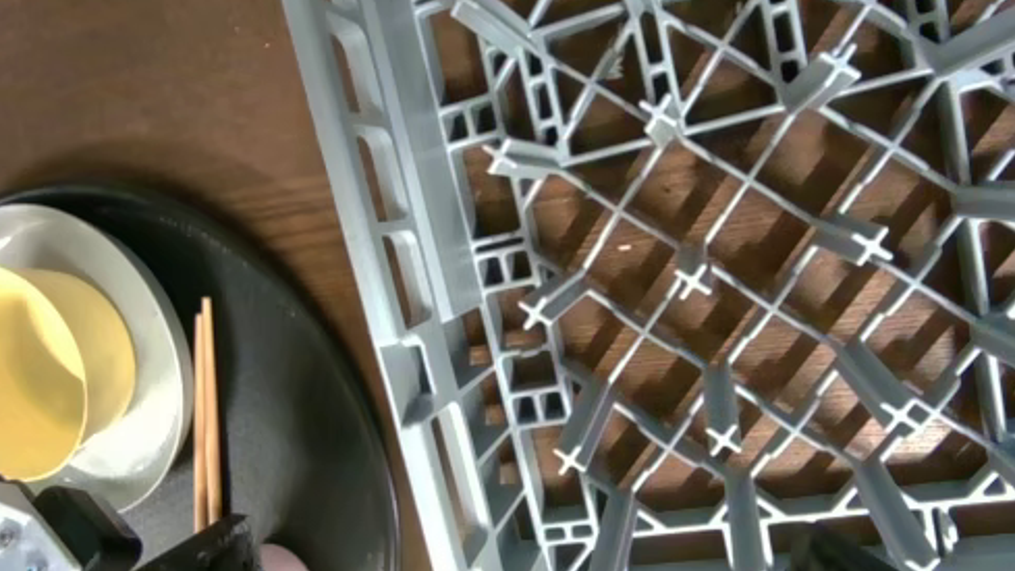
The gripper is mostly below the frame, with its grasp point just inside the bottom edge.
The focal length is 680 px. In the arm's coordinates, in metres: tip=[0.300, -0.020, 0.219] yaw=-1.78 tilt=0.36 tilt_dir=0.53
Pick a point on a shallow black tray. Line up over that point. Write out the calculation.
Shallow black tray: pixel (306, 457)
Spot straight below the gripper: (641, 304)
Error right in the image ≈ -0.182 m
Error up in the image ≈ -0.097 m
Image right, in the arm's axes = (cos(yaw), sin(yaw)) = (cos(-1.78), sin(-1.78)) = (-0.208, -0.978)
Image up, in the arm's axes = (-sin(yaw), cos(yaw)) = (0.978, -0.208)
Move = error right × image right + error up × image up = -0.182 × (-0.208, -0.978) + (-0.097) × (0.978, -0.208) = (-0.057, 0.198) m
Target = tip + move = (0.300, -0.020) + (-0.057, 0.198) = (0.243, 0.178) m
Length of the move = √((-0.057)² + 0.198²) = 0.206 m
Lined up to begin with (within 0.02 m)? 0.206 ≥ 0.02, so no
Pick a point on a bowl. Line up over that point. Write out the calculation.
Bowl: pixel (15, 235)
Spot straight below the gripper: (641, 304)
Error right in the image ≈ -0.358 m
Error up in the image ≈ 0.024 m
Image right, in the arm's axes = (cos(yaw), sin(yaw)) = (cos(-1.78), sin(-1.78)) = (-0.208, -0.978)
Image up, in the arm's axes = (-sin(yaw), cos(yaw)) = (0.978, -0.208)
Move = error right × image right + error up × image up = -0.358 × (-0.208, -0.978) + 0.024 × (0.978, -0.208) = (0.098, 0.345) m
Target = tip + move = (0.300, -0.020) + (0.098, 0.345) = (0.398, 0.325) m
Length of the move = √(0.098² + 0.345²) = 0.359 m
Lined up to begin with (within 0.02 m)? 0.359 ≥ 0.02, so no
